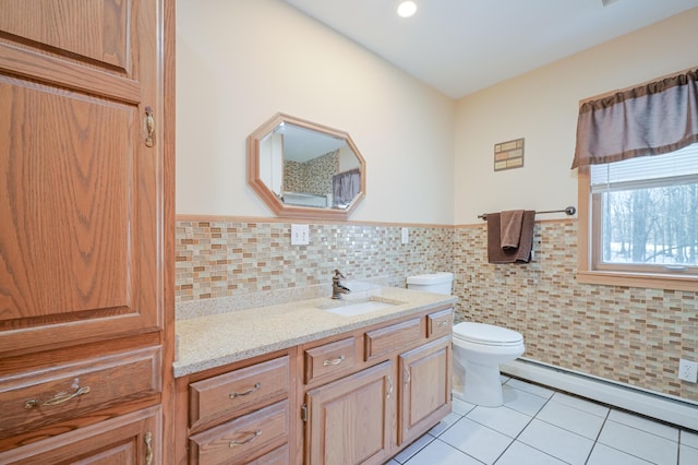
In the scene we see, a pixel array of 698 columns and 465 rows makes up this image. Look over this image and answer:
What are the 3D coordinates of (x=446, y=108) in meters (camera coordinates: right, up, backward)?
(0.96, 1.22, -2.93)

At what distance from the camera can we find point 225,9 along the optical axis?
1515mm

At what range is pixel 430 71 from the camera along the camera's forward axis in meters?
2.50

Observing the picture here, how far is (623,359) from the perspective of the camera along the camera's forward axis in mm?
2051

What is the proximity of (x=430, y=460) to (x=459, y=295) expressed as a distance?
5.21ft

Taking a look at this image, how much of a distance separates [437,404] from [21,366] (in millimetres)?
1843

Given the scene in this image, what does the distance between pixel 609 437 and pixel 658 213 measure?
147cm

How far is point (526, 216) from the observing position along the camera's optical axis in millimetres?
2414

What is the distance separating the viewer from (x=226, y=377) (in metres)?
0.96

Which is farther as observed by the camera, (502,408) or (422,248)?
(422,248)

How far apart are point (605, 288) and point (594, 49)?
174 cm

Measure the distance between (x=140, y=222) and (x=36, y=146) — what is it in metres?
0.26

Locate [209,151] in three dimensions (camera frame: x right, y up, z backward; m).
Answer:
(-0.69, 0.40, -1.47)

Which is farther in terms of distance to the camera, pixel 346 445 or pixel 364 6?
pixel 364 6

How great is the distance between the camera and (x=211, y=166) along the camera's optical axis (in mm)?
1474

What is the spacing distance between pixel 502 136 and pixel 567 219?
90 centimetres

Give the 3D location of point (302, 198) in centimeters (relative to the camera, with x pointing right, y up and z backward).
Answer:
(-28, 20, -177)

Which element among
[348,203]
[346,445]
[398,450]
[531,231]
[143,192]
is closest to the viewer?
[143,192]

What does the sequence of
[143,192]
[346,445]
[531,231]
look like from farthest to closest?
1. [531,231]
2. [346,445]
3. [143,192]

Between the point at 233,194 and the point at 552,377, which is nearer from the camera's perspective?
the point at 233,194

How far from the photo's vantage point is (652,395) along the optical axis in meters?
1.95

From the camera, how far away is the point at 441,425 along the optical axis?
1899 mm

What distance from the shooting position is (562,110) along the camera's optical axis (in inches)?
92.3
